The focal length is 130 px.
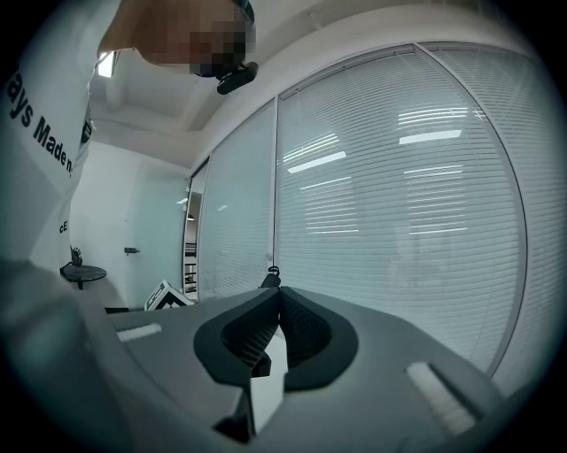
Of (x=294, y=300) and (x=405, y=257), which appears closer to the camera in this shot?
(x=294, y=300)

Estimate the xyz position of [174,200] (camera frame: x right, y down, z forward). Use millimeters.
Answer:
(-2226, -491, 2240)

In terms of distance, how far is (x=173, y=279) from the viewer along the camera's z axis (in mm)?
2102

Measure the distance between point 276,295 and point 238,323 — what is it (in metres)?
0.041

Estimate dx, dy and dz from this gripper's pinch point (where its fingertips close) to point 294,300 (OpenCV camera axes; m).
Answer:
(0.014, -0.001, -0.022)

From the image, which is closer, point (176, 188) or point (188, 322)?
point (188, 322)

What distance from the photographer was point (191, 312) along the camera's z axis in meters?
0.059

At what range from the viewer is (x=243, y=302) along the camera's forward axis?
7.9 centimetres

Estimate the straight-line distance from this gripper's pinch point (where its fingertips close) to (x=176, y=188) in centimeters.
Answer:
320.1

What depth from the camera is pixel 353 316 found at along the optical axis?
6.1cm

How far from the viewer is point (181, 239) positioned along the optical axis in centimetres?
233.1

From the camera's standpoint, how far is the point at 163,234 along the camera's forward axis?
2057 mm

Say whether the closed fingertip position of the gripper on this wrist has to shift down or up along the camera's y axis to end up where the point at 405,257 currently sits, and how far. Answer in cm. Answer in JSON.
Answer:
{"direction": "down", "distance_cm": 5.5}

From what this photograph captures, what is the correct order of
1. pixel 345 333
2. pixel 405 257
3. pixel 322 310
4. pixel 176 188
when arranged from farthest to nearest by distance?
pixel 176 188 > pixel 405 257 > pixel 322 310 > pixel 345 333

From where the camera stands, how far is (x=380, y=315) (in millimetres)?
56

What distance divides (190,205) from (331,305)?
316.6 centimetres

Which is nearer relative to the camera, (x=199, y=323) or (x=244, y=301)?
(x=199, y=323)

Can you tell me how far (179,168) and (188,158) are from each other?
0.316m

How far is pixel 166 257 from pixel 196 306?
3045 mm

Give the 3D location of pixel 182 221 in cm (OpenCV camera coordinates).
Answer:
(-209.8, -6.2, 236.3)

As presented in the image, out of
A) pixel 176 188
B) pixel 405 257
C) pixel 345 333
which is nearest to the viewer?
pixel 345 333

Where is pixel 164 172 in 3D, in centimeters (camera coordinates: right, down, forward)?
(-241.9, -106.4, 206.3)

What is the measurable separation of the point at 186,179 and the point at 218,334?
3322 millimetres

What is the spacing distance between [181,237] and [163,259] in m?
0.564

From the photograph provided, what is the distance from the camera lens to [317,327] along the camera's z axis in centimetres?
6.3

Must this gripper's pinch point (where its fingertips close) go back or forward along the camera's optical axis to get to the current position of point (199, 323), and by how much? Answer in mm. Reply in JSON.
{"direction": "back", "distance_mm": 55}

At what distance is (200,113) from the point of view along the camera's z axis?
2.037 m
